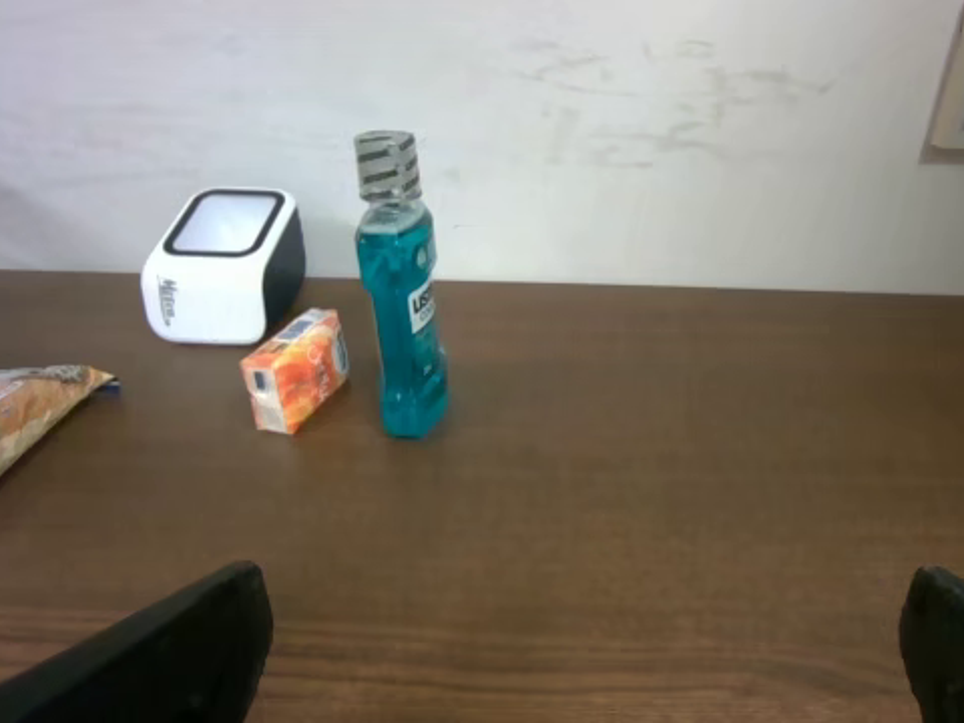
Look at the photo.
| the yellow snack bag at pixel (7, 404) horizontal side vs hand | Left |
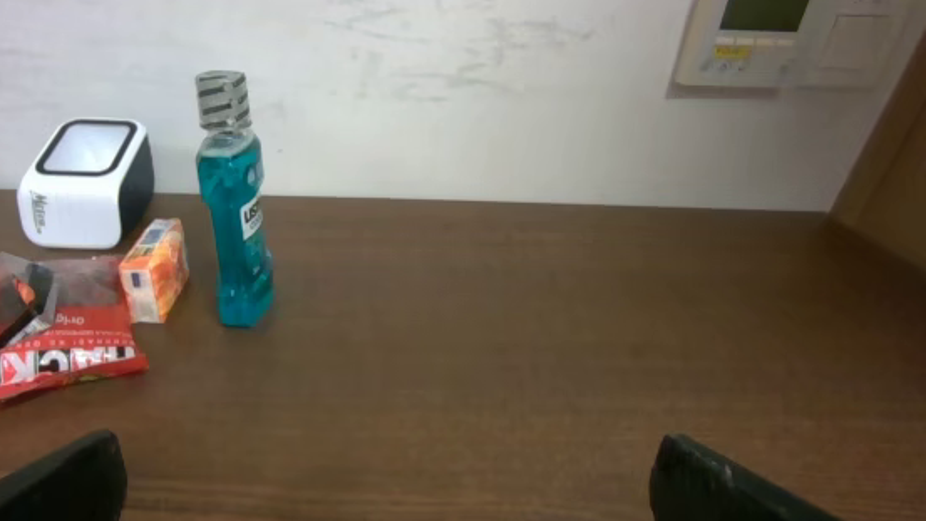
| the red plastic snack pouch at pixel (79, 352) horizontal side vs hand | Left |
